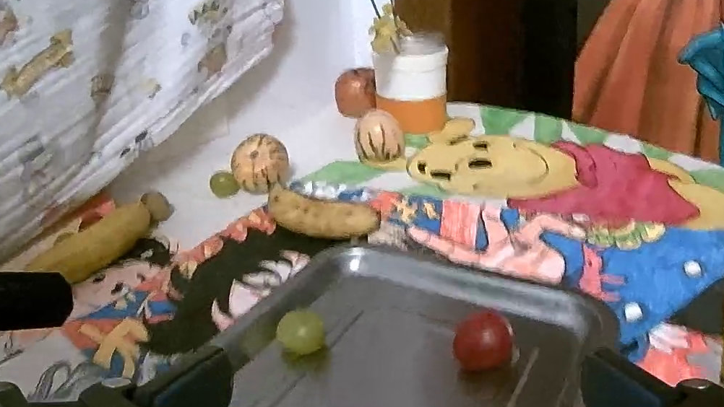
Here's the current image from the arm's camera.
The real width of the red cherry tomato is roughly 3 centimeters.
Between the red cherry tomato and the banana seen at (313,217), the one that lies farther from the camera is the banana.
